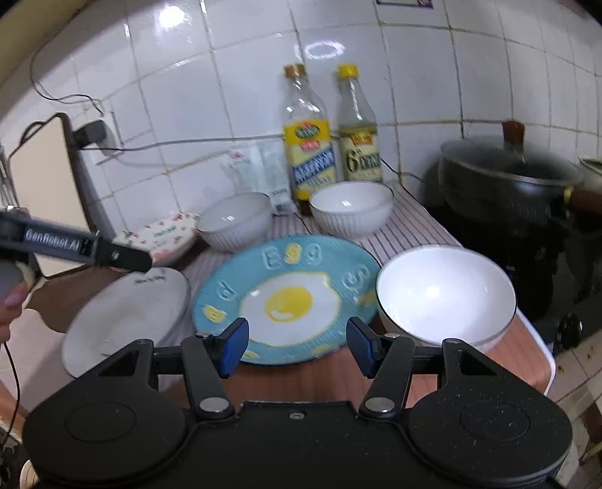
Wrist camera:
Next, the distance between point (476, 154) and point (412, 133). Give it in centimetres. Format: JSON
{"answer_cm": 17}
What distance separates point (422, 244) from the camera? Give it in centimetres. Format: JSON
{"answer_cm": 35}
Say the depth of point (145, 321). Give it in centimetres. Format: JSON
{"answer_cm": 31}
